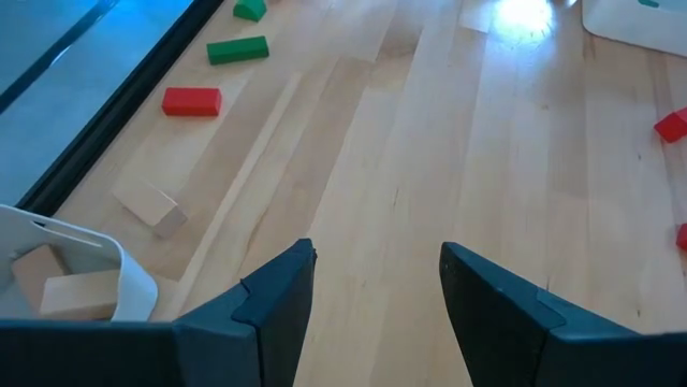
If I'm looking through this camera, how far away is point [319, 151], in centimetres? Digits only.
39.5
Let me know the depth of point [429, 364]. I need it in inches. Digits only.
11.7
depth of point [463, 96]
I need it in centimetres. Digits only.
45.1
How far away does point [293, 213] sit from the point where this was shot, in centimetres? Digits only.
35.6
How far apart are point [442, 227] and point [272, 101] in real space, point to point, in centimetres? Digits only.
24.9
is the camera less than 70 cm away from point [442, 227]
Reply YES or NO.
YES
